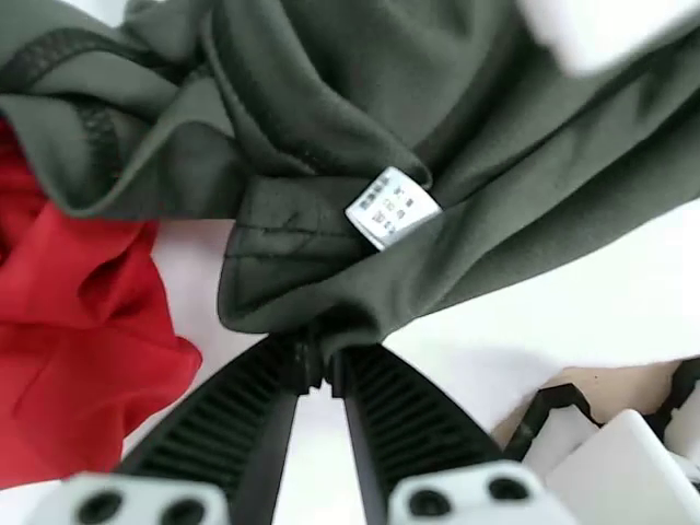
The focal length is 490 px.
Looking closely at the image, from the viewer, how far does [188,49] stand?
0.419 feet

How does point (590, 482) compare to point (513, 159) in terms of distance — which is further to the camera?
point (590, 482)

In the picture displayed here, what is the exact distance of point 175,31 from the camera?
0.125 meters

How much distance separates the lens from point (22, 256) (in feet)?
0.387

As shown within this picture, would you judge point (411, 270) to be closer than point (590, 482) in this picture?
Yes

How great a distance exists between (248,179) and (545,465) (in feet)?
0.511

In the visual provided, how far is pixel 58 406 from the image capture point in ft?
0.449

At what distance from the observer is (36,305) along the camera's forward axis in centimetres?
12.3

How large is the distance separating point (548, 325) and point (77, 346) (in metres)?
0.155

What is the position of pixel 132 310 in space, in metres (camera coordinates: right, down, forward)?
(-0.064, 0.014, 0.146)

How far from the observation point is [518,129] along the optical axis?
13.7 centimetres

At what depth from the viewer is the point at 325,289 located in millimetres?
130

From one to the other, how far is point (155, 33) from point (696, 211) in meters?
0.174

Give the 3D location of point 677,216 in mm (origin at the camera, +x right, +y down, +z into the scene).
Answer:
(109, -15, 165)

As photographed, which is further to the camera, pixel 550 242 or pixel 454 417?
pixel 550 242

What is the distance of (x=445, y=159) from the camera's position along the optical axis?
0.145 m

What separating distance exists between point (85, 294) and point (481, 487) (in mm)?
109
